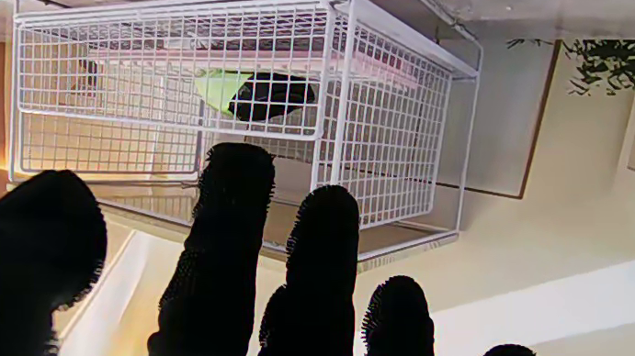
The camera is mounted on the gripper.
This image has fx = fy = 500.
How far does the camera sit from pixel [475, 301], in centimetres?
48.3 cm
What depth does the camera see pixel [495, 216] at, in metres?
0.489 m
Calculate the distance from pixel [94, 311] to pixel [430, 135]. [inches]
22.8 in
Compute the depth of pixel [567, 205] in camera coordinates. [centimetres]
46.6 cm
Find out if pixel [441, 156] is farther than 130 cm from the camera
no
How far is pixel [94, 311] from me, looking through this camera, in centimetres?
75.5 cm
